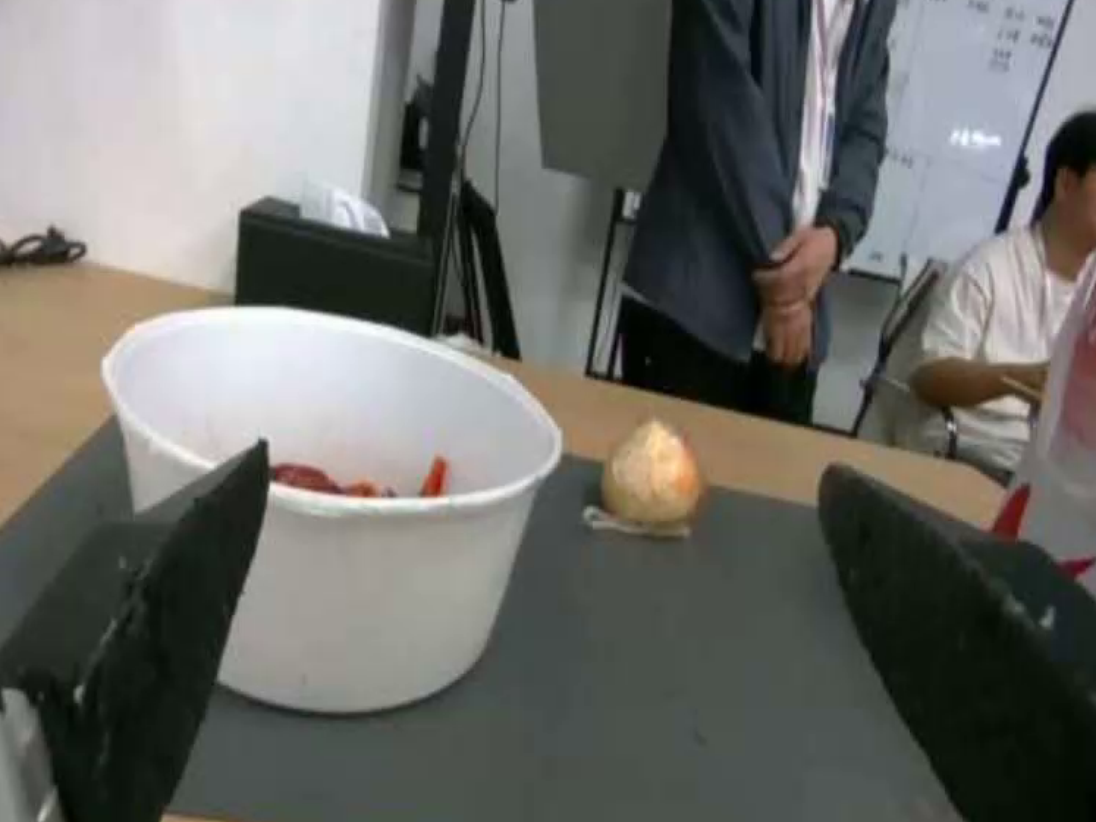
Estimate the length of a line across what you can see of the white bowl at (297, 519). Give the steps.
Actual span ≈ 22.1 cm
Endpoints: (244, 693), (358, 321)
Apparent span = √((358 - 244)² + (693 - 321)²) = 389 px
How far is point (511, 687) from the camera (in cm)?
37.2
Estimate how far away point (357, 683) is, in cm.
31.9
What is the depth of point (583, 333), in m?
3.125
